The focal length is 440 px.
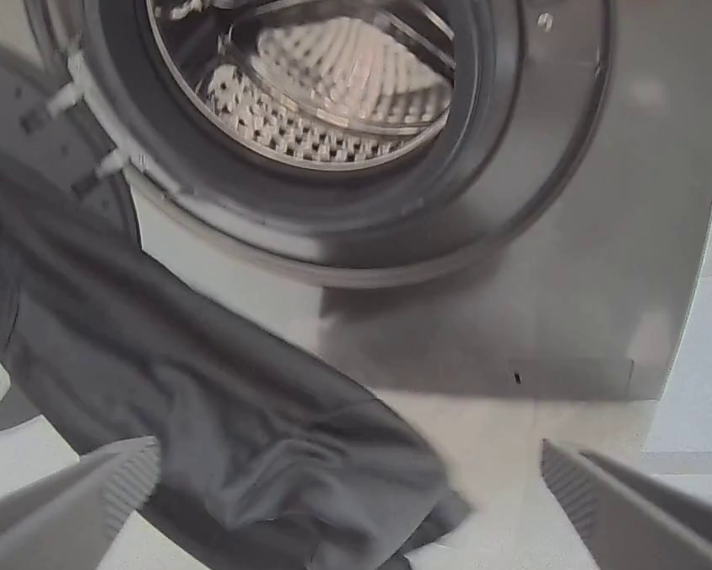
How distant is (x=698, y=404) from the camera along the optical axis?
43.0 centimetres

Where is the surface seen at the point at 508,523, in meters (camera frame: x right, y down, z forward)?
(0.164, 0.261, 0.442)

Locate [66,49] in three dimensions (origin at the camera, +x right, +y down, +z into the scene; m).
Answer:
(-0.264, -0.206, 0.312)

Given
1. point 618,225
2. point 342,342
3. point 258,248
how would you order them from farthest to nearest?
1. point 342,342
2. point 258,248
3. point 618,225

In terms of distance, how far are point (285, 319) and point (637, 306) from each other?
37.5 cm

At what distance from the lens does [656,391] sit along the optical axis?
428mm

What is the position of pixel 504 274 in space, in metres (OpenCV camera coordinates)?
(0.122, -0.007, 0.353)

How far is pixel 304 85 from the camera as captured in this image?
58.5cm

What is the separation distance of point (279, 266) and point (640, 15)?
0.372 meters

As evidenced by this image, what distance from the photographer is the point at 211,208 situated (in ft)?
1.384

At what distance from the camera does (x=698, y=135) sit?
0.212 meters

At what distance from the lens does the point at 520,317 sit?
39.0 centimetres

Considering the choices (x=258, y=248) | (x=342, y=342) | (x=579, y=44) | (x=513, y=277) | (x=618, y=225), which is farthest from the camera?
(x=342, y=342)

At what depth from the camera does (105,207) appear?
1.237ft

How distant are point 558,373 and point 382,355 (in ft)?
0.651

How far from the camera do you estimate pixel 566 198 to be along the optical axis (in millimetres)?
278

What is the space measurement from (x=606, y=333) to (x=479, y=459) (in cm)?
22.0

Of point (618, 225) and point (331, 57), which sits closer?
point (618, 225)

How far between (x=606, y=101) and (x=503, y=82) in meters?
0.062

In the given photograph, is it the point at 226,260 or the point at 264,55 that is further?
the point at 264,55

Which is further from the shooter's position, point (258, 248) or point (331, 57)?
point (331, 57)

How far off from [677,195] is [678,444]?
0.325 meters

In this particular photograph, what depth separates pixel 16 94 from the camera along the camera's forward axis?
0.949 feet
